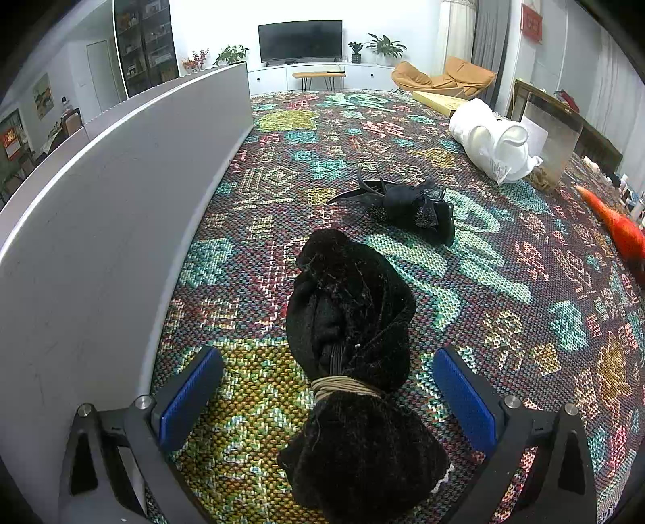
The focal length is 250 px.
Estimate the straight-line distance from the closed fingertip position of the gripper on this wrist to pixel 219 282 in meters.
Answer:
0.071

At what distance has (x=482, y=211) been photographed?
0.181 meters

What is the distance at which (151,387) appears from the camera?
0.097 metres

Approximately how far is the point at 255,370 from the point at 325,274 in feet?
0.190

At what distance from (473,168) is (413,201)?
0.551 feet

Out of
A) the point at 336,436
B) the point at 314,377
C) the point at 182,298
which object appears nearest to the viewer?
the point at 336,436

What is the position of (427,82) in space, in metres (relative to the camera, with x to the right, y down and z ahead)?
(0.867, -1.659, 1.495)

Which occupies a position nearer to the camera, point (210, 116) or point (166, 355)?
point (166, 355)

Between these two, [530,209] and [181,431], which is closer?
[181,431]

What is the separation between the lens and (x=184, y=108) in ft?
0.387

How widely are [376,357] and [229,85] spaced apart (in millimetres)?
274

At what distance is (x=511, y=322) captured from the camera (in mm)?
120

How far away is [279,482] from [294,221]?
0.508ft

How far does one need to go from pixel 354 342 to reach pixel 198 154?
0.172 m

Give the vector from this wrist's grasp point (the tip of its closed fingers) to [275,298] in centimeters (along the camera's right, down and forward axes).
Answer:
(-2.7, -2.4, 0.2)

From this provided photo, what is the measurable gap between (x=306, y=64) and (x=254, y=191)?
106.78 inches

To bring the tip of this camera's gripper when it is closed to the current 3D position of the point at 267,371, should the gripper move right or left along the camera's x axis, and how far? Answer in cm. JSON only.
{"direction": "left", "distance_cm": 2.7}

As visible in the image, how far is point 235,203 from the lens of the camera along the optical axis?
18.2 centimetres

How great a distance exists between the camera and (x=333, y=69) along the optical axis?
190.0 cm

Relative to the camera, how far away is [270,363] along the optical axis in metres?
0.110

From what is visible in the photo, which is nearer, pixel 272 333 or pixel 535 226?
pixel 272 333

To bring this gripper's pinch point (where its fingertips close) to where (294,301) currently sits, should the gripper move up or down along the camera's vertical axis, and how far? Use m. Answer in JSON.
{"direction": "up", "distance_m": 0.025}

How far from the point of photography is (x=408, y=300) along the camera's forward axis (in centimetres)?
9.9

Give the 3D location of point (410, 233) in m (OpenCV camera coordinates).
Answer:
(0.057, -0.030, 0.160)

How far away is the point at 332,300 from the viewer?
9.0 centimetres

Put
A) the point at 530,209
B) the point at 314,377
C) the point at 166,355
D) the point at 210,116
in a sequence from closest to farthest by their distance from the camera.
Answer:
the point at 314,377, the point at 166,355, the point at 210,116, the point at 530,209

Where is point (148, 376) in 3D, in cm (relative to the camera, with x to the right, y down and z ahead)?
(-9.2, 5.1, 9.7)
